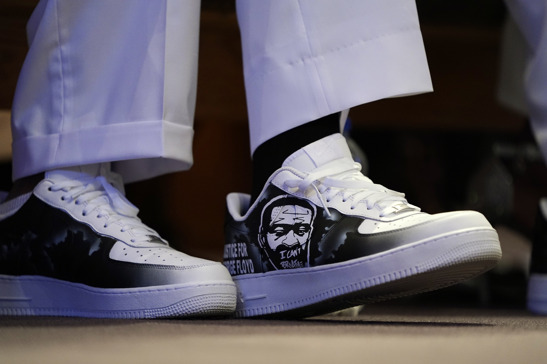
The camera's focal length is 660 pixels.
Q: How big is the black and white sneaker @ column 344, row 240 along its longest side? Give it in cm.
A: 28.7
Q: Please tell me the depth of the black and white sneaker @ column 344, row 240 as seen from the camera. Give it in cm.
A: 68.1
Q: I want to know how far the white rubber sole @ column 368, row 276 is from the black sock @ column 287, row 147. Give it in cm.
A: 18.5
